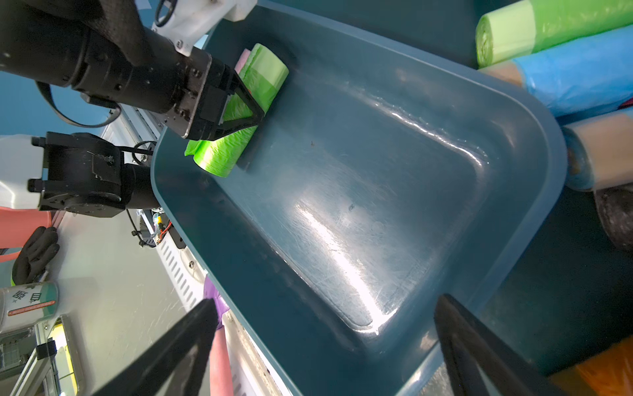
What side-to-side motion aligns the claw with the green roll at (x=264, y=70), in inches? That's 2.5 in left.
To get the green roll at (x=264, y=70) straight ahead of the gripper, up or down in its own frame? It's up.
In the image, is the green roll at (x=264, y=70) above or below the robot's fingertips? The green roll at (x=264, y=70) appears above the robot's fingertips in the image.
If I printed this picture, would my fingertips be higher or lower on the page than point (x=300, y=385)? The fingertips are higher in the picture.
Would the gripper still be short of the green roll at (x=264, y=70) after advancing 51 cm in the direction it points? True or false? False
